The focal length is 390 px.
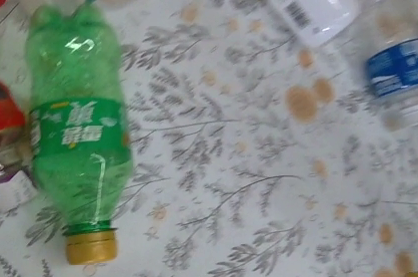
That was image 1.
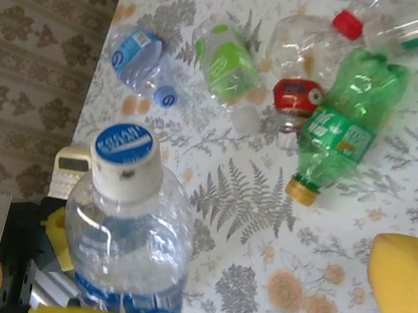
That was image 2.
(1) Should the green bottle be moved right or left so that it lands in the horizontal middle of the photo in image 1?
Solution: right
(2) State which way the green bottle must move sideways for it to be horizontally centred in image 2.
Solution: left
